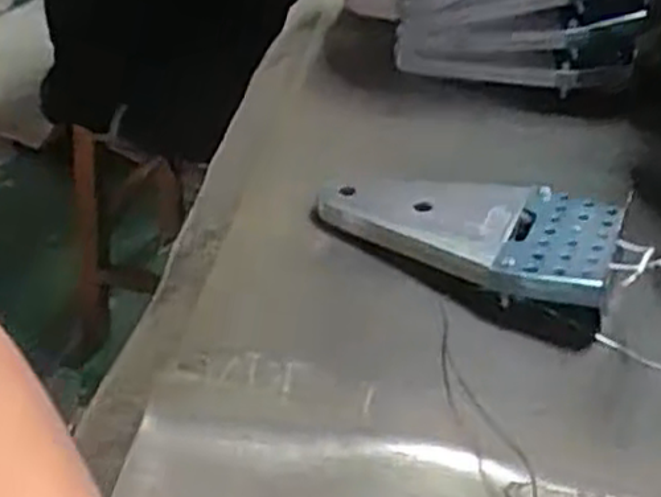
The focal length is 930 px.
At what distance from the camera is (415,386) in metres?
0.345

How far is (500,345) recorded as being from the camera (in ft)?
1.216

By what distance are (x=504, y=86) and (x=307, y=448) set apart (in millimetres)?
289

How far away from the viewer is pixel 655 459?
1.084 feet

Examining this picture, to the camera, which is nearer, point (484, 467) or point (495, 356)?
point (484, 467)

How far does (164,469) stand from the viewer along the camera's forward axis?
303 mm

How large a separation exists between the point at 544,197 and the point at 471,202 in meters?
0.033

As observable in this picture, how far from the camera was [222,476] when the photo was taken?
0.303 meters

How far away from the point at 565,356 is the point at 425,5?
0.828ft

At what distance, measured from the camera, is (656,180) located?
1.573 feet

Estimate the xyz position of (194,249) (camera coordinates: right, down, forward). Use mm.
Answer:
(-62, 0, 422)

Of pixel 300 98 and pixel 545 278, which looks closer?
pixel 545 278

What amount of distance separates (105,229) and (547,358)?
1262 mm

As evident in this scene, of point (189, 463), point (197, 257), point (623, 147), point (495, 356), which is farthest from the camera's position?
point (623, 147)

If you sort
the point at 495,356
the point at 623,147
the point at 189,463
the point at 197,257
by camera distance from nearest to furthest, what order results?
the point at 189,463
the point at 495,356
the point at 197,257
the point at 623,147

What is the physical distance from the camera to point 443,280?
0.390m

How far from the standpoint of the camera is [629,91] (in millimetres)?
526

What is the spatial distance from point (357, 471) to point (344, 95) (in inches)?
11.21

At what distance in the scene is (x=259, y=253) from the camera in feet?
1.356

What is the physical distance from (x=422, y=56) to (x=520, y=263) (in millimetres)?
207

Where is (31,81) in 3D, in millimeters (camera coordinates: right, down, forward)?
(-584, -326, 1799)

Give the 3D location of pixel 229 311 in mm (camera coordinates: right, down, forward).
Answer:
(-41, 26, 380)
